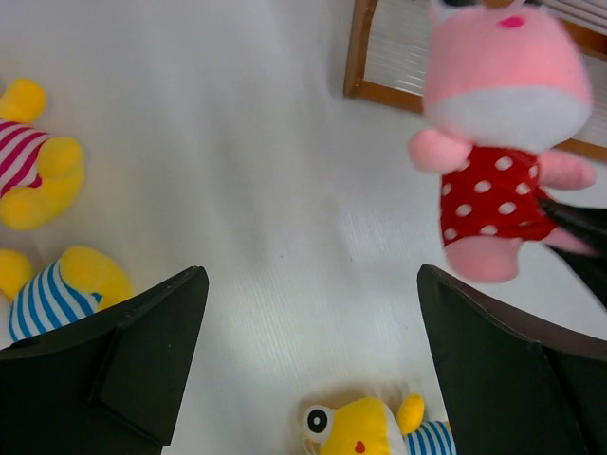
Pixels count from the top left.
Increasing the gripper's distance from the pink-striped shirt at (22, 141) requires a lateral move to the right.
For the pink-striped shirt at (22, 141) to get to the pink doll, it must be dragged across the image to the right.
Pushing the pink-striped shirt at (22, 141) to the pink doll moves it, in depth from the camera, closer
